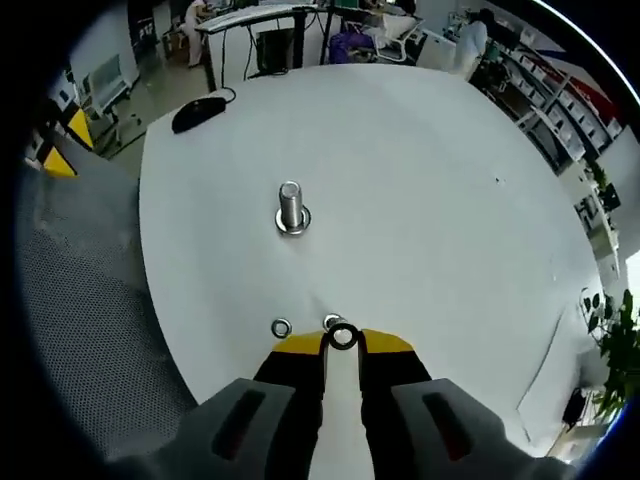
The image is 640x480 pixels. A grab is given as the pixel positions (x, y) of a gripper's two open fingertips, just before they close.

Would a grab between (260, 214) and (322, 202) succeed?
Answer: Yes

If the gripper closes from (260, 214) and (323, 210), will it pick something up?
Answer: Yes

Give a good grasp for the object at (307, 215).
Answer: [[270, 211], [313, 207]]

